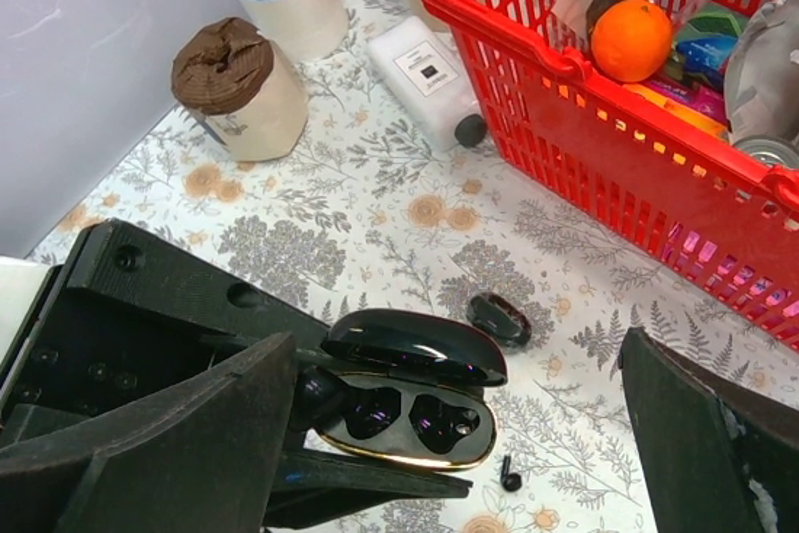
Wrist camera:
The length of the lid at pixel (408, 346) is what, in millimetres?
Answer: approx. 49 millimetres
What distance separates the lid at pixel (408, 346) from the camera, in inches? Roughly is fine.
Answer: approx. 6 inches
